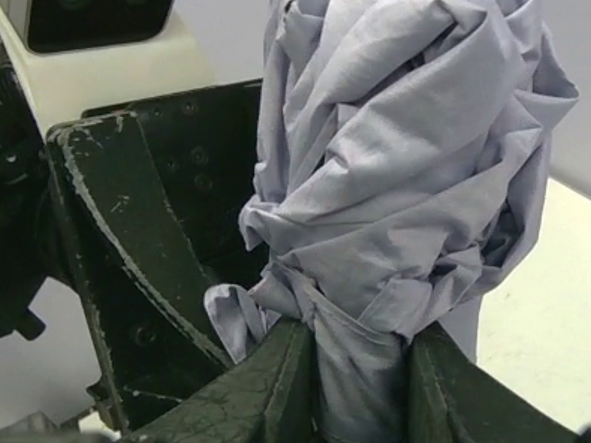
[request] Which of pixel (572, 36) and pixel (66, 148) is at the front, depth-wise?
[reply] Pixel (66, 148).
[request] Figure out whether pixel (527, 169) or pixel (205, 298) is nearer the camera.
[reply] Pixel (527, 169).
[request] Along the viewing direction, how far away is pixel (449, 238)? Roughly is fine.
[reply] 4in.
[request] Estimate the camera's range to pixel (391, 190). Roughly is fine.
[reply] 4in.
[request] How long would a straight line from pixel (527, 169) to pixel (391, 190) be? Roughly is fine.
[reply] 1in.
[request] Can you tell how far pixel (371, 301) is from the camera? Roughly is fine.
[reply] 4in.
